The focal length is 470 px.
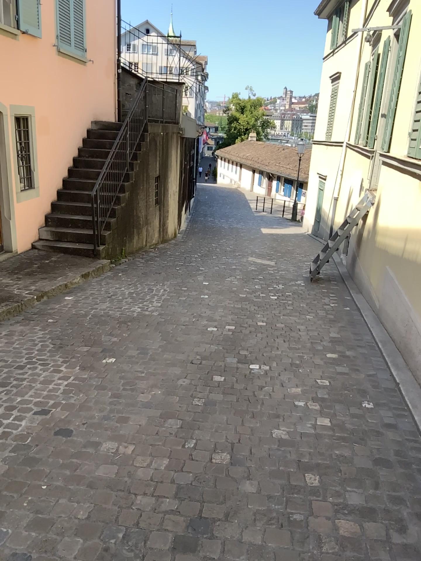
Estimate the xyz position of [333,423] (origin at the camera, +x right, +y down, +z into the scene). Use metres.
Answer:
(0.74, 0.88, 2.85)

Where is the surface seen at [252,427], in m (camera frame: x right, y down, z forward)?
(0.24, 0.88, 2.76)

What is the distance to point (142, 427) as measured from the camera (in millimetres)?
2721

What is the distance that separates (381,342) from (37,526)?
134 inches

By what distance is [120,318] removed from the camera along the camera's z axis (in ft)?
15.9

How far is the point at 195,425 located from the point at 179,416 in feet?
0.46

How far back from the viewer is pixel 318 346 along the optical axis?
422 centimetres

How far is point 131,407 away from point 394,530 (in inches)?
64.3

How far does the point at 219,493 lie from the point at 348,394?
56.9 inches

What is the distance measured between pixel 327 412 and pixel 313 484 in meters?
0.80

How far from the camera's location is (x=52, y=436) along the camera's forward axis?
8.51 feet

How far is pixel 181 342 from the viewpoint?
421cm

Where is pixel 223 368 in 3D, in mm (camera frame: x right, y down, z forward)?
(95, 696, 3639)

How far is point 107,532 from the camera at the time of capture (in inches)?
74.6

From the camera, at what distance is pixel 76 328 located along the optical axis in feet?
14.6

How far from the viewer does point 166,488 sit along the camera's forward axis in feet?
7.15

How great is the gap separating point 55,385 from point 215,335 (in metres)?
1.65

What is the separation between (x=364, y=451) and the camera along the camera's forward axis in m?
2.55
